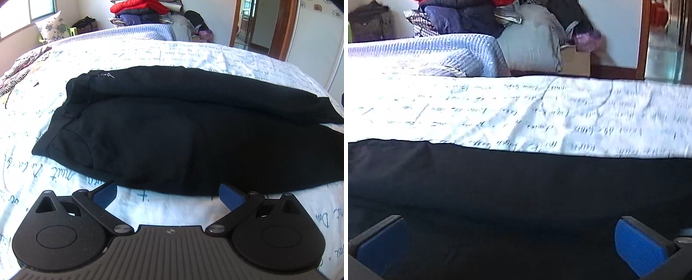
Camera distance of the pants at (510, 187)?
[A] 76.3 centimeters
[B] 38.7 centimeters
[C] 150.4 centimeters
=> [B]
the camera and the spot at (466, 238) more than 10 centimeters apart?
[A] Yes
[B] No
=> [A]
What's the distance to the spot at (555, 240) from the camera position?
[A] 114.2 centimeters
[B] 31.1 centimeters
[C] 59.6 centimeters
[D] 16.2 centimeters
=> [B]
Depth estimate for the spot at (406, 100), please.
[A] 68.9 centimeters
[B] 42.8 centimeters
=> [A]
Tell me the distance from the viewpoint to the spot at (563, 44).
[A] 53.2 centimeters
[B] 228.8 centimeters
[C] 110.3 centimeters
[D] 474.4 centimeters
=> [B]
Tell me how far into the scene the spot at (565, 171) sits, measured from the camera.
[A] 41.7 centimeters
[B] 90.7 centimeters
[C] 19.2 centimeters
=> [A]
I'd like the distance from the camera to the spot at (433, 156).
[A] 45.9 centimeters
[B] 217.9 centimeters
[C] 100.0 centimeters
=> [A]
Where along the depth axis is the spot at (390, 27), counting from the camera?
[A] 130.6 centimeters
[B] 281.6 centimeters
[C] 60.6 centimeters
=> [B]
